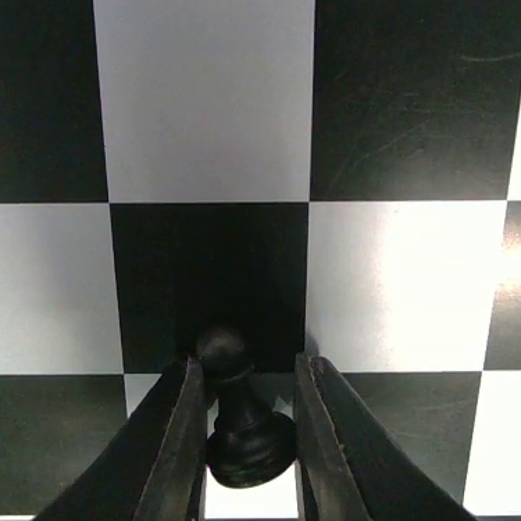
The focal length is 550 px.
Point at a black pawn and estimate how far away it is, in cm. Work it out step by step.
Pixel: (242, 424)
Edges: (240, 338), (255, 486)
Apparent size = √((255 − 240)² + (486 − 338)²) = 149 px
True size ≈ 2.4 cm
Distance from the camera = focal length × true size ÷ apparent size = 550 × 2.4 ÷ 149 = 8.9 cm
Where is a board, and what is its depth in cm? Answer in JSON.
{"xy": [200, 91], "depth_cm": 8.1}
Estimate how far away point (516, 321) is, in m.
0.093
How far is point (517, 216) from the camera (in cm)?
8.7
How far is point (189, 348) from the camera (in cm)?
9.4
